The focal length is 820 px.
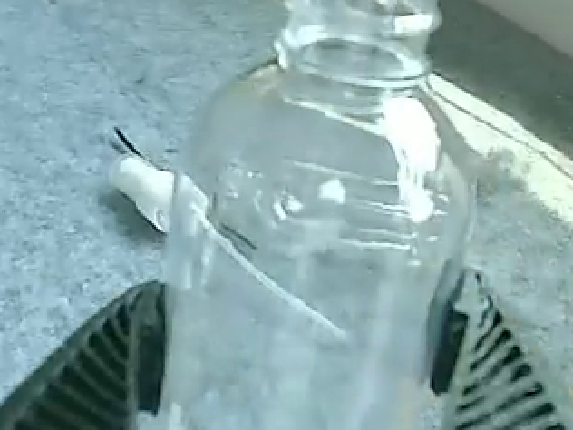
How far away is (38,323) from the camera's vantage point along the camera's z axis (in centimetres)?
31.4

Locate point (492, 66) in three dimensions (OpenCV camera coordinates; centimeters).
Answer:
(13.3, -9.6, 51.6)

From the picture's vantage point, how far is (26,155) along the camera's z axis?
1.285 feet

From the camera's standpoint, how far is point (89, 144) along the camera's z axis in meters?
0.40

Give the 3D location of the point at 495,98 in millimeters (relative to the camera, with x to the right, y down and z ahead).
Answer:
(127, -70, 485)

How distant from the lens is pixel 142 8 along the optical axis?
52.0 cm

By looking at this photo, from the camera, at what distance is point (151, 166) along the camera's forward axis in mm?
369

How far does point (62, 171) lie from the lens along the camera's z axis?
385mm

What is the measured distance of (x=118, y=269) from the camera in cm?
34.0

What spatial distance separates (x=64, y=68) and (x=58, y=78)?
12mm

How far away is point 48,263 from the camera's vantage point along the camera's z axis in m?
0.34

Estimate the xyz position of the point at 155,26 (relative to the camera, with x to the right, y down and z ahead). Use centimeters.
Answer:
(-8.2, -11.7, 50.4)

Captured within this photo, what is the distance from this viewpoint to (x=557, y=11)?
0.54 metres
